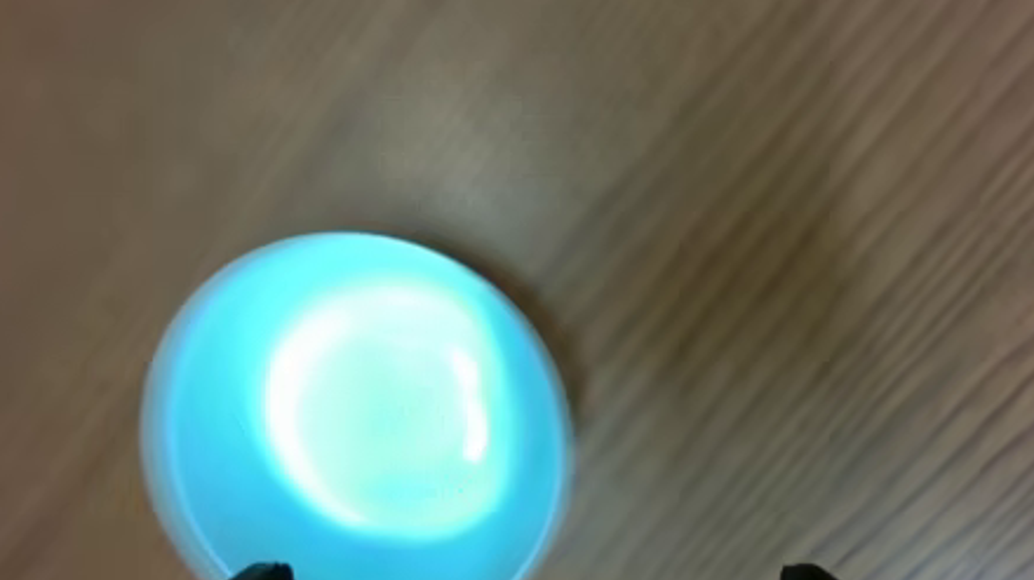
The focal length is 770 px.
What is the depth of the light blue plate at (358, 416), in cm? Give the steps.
True size ≈ 14.6 cm
Edge pixels: (170, 330), (546, 544)
Size in pixels = √((546 − 170)² + (544 − 330)²) = 433 px
Depth = focal length × true size / size in pixels = 770 × 14.6 / 433 = 26.0 cm
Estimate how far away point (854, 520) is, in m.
0.249
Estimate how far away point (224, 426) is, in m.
0.260
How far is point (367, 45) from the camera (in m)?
0.245
